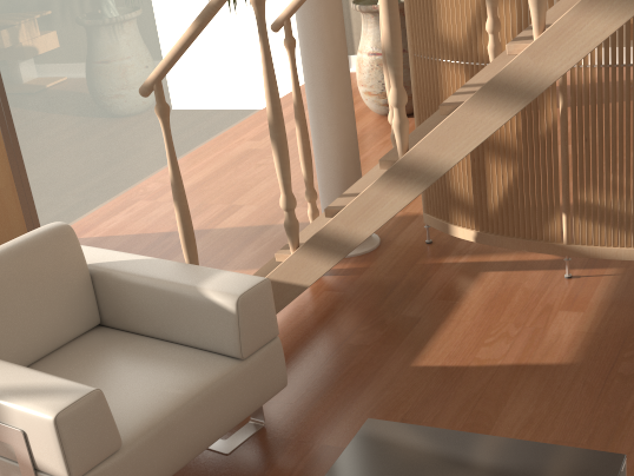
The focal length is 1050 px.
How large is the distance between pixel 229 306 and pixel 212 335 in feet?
0.41

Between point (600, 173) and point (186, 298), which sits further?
point (600, 173)

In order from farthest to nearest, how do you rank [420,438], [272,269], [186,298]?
[272,269] → [186,298] → [420,438]

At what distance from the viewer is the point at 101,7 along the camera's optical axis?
5844 millimetres

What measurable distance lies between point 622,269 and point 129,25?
10.6 ft

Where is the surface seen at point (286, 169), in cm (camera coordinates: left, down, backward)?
(10, -22, -334)

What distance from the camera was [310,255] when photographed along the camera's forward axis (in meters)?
3.40

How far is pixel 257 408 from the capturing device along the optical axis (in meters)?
3.21

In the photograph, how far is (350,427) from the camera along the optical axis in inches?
134

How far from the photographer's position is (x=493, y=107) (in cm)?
294

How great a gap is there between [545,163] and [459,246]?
0.71m

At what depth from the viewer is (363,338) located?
398cm

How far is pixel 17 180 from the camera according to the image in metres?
5.27

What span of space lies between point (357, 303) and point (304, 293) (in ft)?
0.89

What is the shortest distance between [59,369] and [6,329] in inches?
7.9

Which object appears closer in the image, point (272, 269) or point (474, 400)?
point (474, 400)

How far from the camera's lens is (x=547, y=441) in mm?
3185

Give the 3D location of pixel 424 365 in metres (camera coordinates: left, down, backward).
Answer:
(-0.39, 0.46, -3.72)

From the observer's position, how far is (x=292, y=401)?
142 inches

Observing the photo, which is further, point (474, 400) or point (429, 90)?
point (429, 90)

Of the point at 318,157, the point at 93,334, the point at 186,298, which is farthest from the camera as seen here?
the point at 318,157

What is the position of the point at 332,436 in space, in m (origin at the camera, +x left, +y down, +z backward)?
(-0.05, 0.65, -3.36)

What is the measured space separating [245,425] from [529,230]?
4.95 ft
